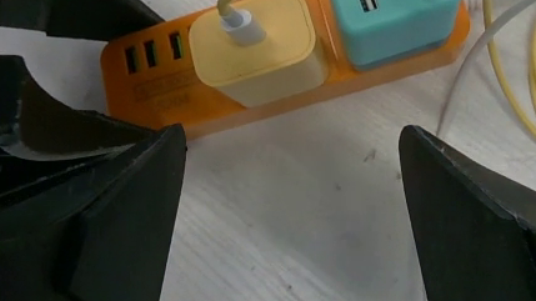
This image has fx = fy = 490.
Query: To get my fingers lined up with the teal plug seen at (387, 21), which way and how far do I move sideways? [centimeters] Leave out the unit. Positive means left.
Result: -3.2
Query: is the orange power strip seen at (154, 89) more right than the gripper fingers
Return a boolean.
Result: false
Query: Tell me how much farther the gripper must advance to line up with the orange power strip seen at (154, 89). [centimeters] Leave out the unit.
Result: 5.1
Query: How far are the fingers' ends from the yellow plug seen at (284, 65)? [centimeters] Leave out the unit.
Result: 2.6
